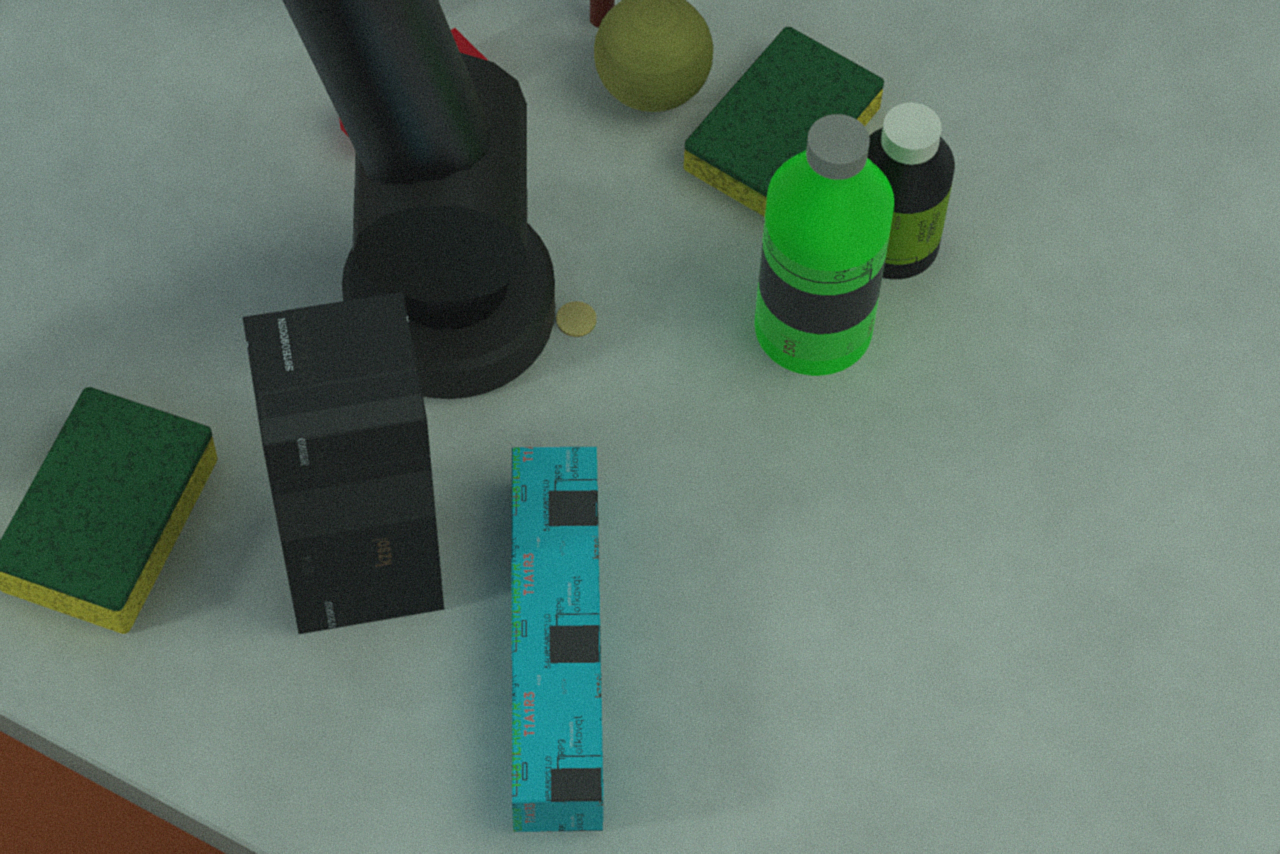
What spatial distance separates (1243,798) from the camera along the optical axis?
1376 mm

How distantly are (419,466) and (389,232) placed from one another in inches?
5.28

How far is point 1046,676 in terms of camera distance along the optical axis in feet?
4.62

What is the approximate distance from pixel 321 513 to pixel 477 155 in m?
0.19

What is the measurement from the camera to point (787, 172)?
1399 mm

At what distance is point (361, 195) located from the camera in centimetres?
137.2

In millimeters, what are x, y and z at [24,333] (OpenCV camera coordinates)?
(-329, -50, 1499)

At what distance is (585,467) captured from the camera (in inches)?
55.89

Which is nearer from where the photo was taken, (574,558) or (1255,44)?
(574,558)

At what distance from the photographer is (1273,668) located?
55.59 inches

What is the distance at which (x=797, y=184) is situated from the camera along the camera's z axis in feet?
4.55

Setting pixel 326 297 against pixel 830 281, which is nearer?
pixel 830 281

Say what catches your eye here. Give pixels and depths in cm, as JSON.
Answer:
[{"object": "ball", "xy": [653, 53], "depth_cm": 152.8}, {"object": "sponge", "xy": [776, 115], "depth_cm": 155.0}]

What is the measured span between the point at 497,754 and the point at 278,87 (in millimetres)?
430

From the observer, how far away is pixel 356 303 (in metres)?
1.29

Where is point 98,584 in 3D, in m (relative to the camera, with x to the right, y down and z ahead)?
(-0.268, 0.078, 1.388)

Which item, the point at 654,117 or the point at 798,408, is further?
the point at 654,117

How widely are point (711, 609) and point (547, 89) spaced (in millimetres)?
340
